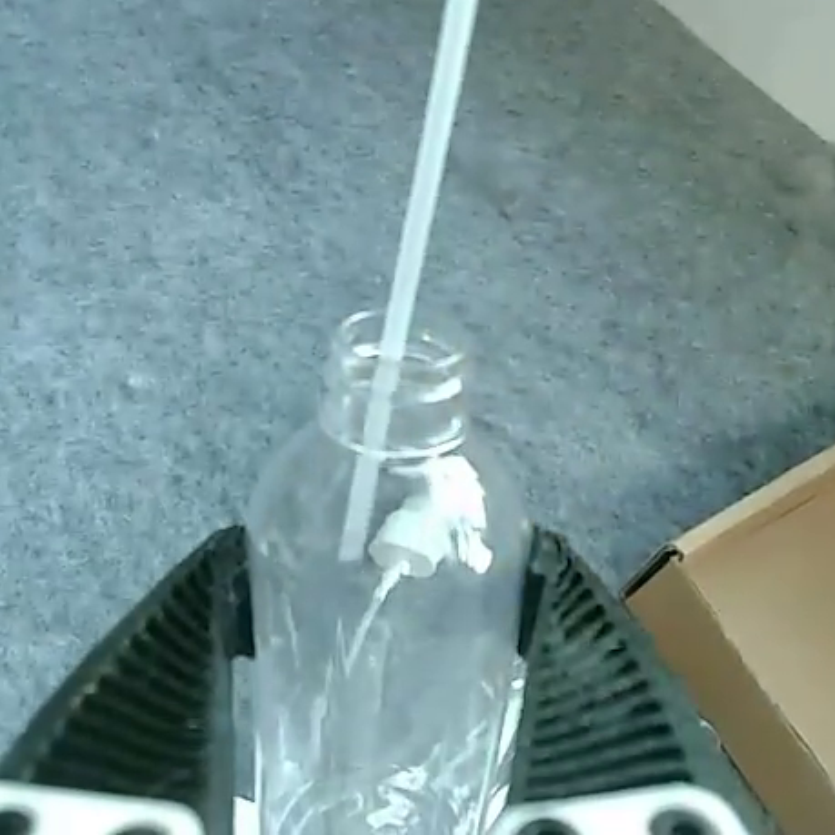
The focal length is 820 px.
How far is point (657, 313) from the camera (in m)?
0.35
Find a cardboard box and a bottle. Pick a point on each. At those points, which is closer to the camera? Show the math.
Cardboard box: at (823, 648), depth ~ 27.8 cm
Bottle: at (386, 648), depth ~ 12.6 cm
Comparison: 12.6 < 27.8
Answer: bottle
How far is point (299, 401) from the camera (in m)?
0.30
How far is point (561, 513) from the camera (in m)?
0.29
